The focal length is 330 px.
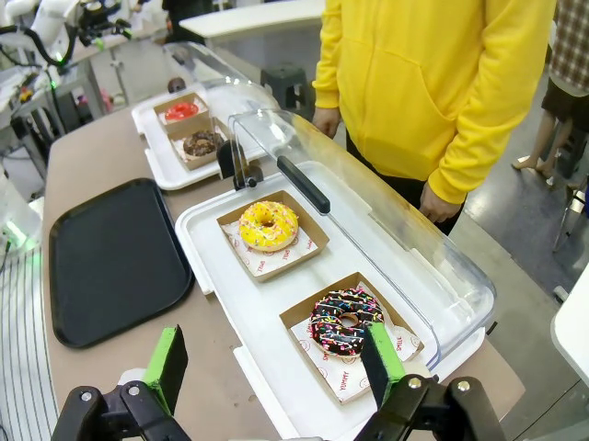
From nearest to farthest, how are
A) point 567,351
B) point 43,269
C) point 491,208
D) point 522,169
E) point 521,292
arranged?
point 567,351 → point 43,269 → point 521,292 → point 491,208 → point 522,169

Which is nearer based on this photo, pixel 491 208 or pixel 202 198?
pixel 202 198

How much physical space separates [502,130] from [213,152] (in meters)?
0.556

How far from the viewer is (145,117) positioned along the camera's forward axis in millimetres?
870

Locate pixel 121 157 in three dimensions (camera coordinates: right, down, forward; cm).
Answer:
(-43.3, -17.4, 74.6)

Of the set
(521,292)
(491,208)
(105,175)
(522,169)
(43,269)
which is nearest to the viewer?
(43,269)

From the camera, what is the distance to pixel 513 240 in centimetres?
158.9

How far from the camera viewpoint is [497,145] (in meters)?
0.451

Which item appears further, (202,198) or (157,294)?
(202,198)

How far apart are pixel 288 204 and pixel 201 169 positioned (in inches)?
9.10

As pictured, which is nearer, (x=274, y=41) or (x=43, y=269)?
(x=43, y=269)

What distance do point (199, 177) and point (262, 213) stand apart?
186mm

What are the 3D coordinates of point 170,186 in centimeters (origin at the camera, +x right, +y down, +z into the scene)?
(-24.2, -7.8, 61.7)

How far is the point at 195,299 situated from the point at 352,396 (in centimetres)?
26.4

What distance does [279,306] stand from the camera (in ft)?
1.500

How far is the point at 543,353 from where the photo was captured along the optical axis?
3.719 feet

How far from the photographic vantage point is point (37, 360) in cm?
50.4

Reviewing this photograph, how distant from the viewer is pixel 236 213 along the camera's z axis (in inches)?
21.76

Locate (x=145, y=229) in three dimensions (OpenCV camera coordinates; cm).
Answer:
(-27.6, 0.4, 57.7)

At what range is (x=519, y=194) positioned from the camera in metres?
1.842

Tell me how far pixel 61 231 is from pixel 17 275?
28.9 centimetres

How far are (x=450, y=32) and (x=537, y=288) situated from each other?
151.7 centimetres

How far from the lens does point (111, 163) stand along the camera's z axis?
737 mm
